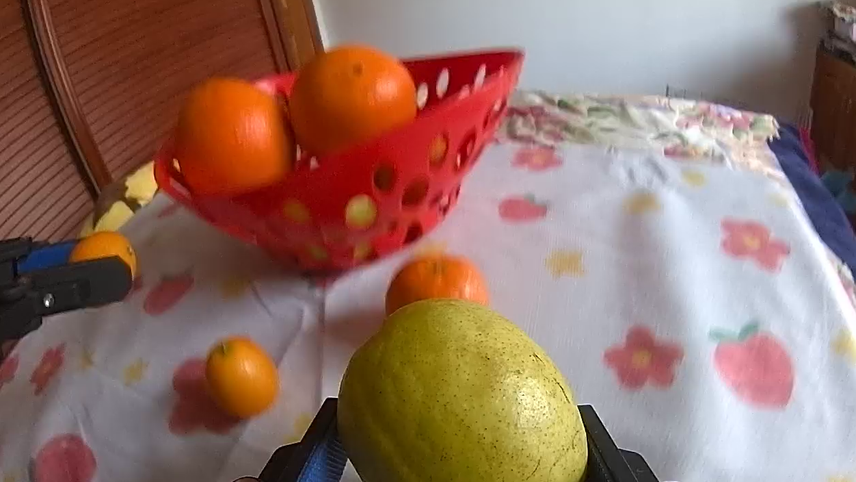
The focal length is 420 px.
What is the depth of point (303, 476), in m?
0.079
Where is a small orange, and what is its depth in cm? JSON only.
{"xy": [241, 376], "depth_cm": 16.0}
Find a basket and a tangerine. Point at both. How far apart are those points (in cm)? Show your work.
Basket: at (359, 185), depth ~ 17.0 cm
Tangerine: at (435, 284), depth ~ 17.6 cm
Gap in the image plane ~ 5.3 cm
Depth gap = 17.6 - 17.0 = 0.6 cm
Distance = sqrt(gap in the image plane**2 + depth gap**2) = sqrt(5.3**2 + 0.6**2) = 5.3 cm
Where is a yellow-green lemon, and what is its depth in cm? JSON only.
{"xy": [462, 420], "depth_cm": 8.3}
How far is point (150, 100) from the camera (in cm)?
70.2
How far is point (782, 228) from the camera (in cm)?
23.1
